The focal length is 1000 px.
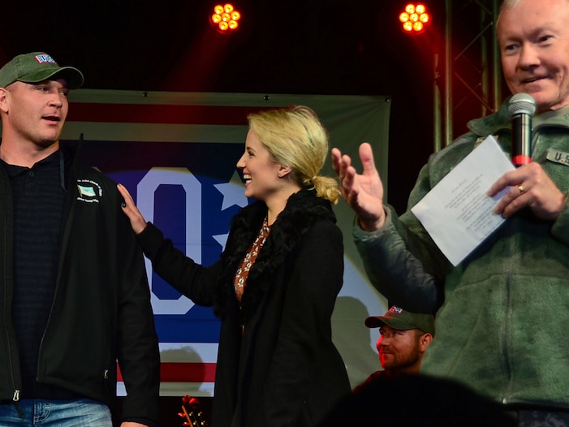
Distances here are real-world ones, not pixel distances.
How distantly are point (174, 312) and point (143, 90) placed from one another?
1.45 meters

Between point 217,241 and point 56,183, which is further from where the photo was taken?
point 217,241

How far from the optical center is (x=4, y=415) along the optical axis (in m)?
3.10

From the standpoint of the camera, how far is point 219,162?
19.9 ft

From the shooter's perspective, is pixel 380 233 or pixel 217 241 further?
pixel 217 241

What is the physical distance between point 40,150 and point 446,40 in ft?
10.6

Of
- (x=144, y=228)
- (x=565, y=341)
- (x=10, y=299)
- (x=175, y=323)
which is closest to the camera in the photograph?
(x=565, y=341)

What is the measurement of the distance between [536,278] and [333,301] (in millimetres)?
1291

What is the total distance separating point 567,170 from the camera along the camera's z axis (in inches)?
83.6

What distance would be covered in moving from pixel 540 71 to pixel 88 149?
4.15 metres

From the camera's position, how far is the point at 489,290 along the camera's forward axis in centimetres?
210

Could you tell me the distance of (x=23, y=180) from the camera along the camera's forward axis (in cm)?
341

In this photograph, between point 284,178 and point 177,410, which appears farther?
point 177,410

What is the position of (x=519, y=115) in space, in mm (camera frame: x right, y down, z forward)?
(467, -194, 2039)

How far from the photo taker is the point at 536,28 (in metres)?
2.16

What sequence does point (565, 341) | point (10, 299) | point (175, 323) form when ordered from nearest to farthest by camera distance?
point (565, 341) → point (10, 299) → point (175, 323)

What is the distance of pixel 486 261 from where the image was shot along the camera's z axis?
7.01 ft

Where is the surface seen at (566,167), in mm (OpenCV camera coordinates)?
(582, -94, 2127)

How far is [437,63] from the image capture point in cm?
621

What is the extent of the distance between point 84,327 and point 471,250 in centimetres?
156

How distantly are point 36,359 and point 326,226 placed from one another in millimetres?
1048

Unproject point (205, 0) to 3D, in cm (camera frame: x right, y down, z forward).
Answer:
(-49, -133, 628)

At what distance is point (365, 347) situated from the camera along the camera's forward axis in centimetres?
594
